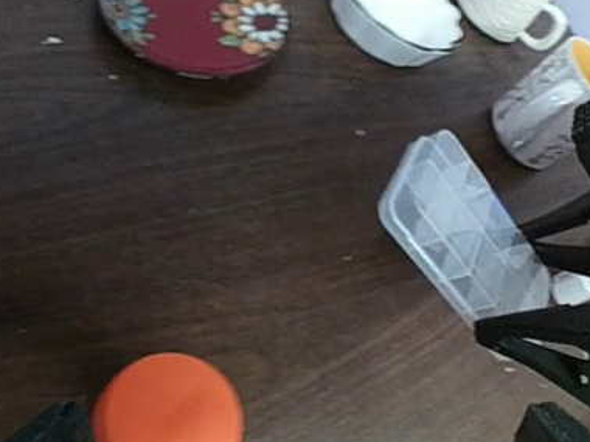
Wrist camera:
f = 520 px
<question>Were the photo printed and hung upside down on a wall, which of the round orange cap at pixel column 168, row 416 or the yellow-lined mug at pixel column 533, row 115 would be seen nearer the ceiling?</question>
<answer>the round orange cap</answer>
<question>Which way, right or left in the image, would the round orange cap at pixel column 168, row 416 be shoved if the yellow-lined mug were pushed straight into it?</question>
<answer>left</answer>
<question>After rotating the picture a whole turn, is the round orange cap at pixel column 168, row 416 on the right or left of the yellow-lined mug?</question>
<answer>left</answer>
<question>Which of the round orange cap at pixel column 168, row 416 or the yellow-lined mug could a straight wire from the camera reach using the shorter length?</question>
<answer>the round orange cap</answer>
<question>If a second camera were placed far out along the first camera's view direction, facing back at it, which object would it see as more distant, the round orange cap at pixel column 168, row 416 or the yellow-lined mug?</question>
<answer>the round orange cap</answer>
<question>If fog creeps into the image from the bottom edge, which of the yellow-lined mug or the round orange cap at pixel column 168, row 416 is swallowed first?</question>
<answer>the round orange cap</answer>
